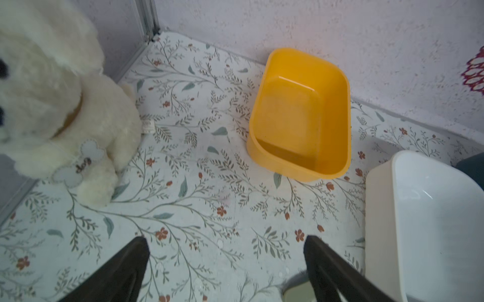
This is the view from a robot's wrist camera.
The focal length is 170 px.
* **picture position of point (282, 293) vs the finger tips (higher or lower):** Lower.
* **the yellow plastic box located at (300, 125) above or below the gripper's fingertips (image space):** Above.
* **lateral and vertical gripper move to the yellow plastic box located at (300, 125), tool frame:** 0.142 m right / 0.025 m down.
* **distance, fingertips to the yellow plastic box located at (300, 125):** 0.303 m.
